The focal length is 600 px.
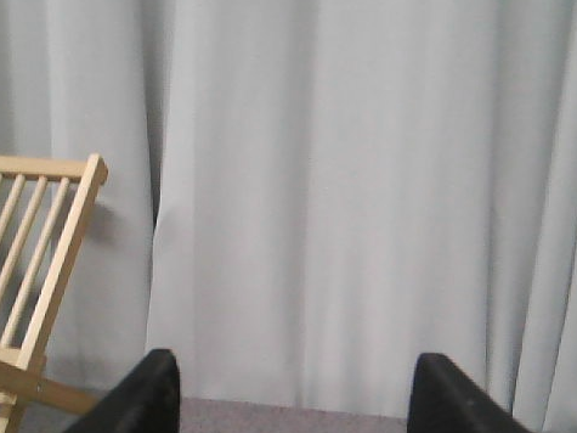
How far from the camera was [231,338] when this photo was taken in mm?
659

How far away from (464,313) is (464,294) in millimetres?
20

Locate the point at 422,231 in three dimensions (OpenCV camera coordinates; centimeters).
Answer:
(13.2, 1.5, 58.8)

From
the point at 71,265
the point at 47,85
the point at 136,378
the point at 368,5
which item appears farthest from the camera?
the point at 47,85

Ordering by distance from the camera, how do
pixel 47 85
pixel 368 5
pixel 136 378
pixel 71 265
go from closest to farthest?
pixel 136 378 < pixel 71 265 < pixel 368 5 < pixel 47 85

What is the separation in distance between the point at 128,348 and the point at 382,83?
402 millimetres

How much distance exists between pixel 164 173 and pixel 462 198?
0.973 ft

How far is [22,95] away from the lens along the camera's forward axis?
2.107 feet

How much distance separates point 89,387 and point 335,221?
34.8cm

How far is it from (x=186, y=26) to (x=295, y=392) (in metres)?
0.407

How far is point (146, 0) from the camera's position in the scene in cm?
58.1

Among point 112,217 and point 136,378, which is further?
point 112,217

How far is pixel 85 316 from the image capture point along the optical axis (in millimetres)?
675

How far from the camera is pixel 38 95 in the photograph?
24.76 inches

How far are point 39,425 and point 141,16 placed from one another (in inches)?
16.93

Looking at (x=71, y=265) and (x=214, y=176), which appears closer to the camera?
(x=71, y=265)

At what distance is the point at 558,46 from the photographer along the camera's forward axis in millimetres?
532

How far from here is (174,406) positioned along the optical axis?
109 mm

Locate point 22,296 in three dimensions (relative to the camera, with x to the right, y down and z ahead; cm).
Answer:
(-22.2, 6.7, 50.9)

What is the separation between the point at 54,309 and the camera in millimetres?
500

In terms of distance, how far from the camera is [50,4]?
1.893 ft

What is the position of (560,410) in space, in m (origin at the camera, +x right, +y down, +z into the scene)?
(0.283, 0.202, 0.622)

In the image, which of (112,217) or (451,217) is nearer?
(451,217)
